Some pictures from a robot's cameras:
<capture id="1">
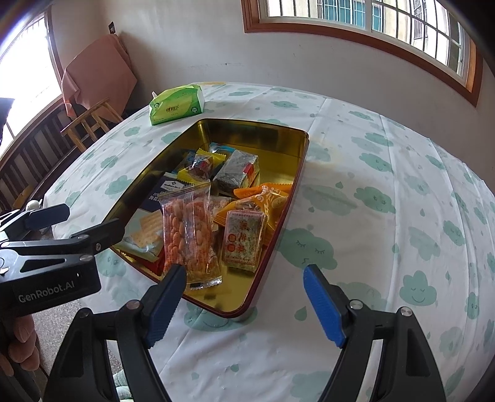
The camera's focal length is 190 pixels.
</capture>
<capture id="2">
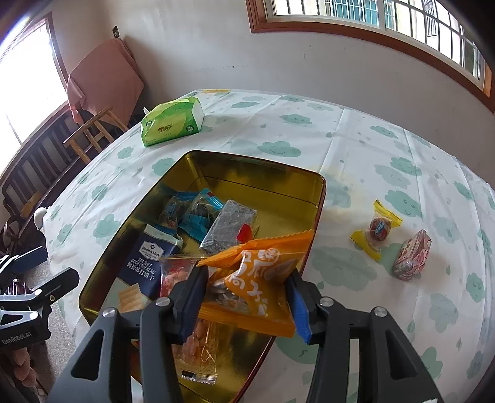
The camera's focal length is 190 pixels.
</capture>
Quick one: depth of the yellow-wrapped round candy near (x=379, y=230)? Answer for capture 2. 15.9 centimetres
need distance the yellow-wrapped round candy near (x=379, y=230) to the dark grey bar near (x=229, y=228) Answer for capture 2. 15.4 centimetres
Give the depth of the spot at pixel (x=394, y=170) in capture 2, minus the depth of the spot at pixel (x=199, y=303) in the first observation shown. 11.4 centimetres
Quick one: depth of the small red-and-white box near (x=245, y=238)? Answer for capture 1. 16.2 centimetres
